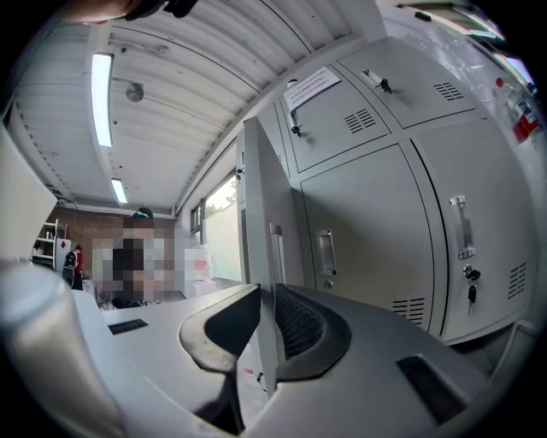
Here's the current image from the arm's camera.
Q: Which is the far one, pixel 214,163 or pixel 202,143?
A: Pixel 214,163.
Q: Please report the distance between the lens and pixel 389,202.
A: 20.4 centimeters.
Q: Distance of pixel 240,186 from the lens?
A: 54.0 centimeters.
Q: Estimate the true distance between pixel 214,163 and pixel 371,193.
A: 228.3 centimeters.
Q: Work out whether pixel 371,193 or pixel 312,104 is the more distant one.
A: Pixel 312,104.
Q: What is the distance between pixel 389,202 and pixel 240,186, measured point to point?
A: 51.0 centimeters.
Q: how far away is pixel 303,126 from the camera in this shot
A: 35.8 centimeters.
